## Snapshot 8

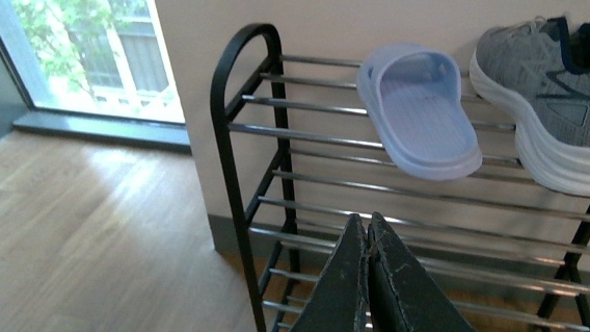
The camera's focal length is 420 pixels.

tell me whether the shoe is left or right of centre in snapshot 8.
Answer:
Right.
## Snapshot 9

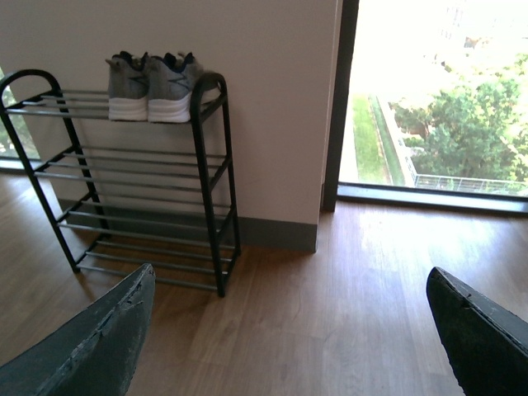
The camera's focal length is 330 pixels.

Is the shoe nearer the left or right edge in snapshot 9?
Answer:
Left.
